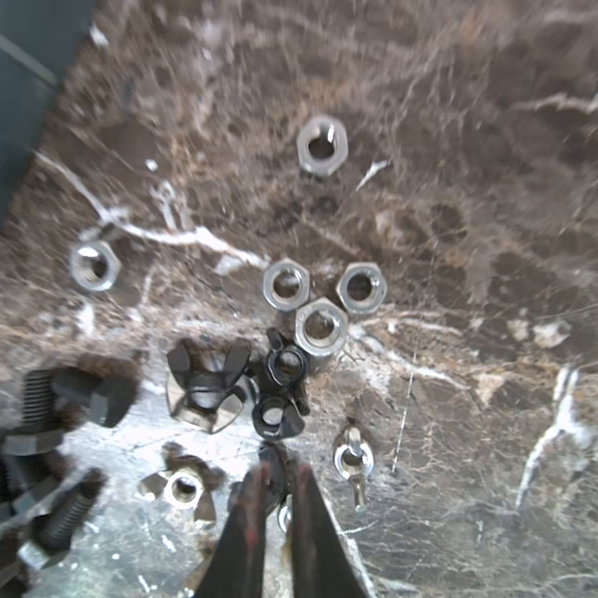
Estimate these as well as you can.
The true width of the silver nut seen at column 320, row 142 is 22 mm.
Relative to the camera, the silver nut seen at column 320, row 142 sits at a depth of 151 mm.
